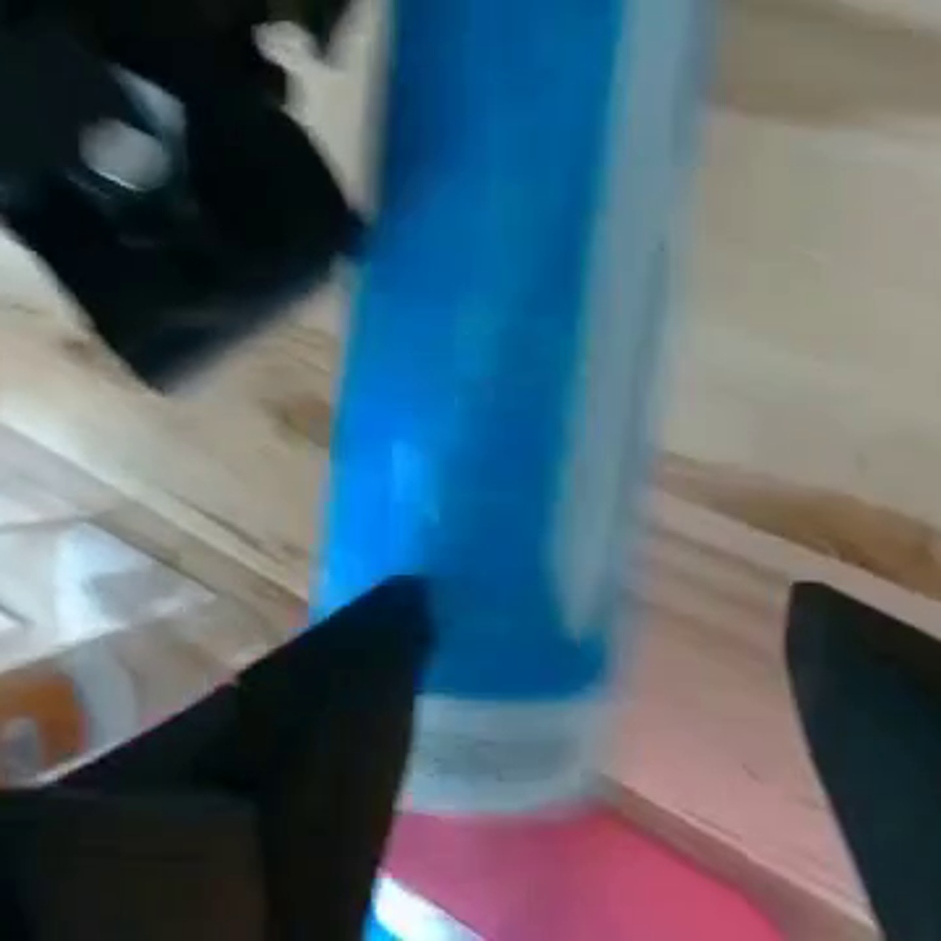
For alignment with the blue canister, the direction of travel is left.
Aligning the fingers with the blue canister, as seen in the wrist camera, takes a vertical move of 39 millimeters up.
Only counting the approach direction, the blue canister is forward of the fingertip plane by 13 millimeters.
